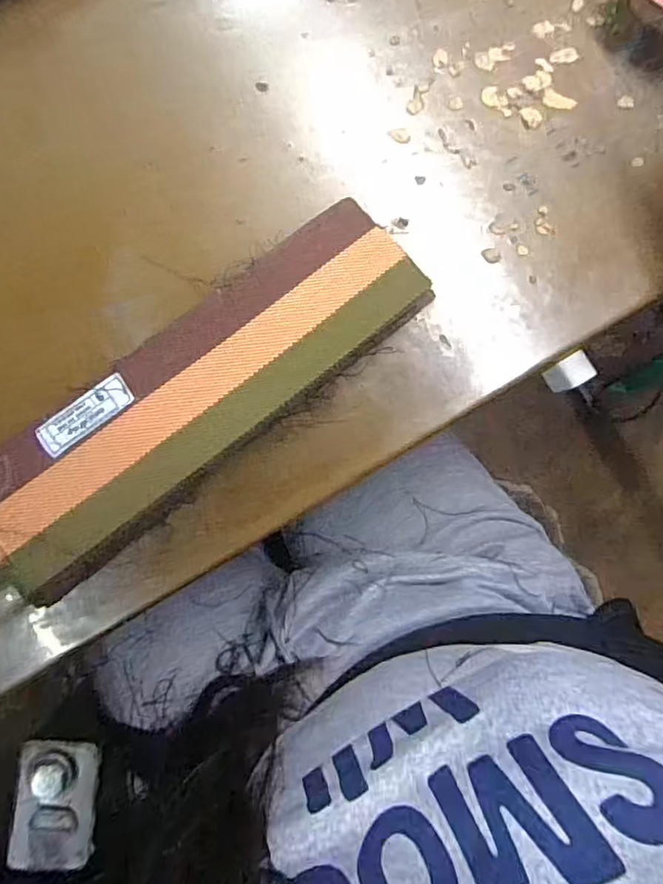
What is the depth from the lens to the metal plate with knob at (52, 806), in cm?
79.7
